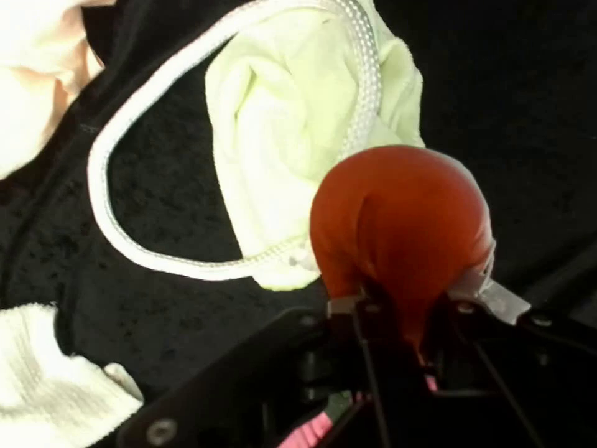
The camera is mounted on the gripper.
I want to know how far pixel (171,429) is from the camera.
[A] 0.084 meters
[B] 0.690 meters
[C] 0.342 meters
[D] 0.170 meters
A
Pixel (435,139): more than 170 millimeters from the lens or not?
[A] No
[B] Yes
B
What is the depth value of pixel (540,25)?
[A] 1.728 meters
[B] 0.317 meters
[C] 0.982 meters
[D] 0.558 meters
B
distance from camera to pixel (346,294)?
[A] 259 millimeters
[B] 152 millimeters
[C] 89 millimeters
B
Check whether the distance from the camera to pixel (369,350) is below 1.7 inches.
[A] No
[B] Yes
A
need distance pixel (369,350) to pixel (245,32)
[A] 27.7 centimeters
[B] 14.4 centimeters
A
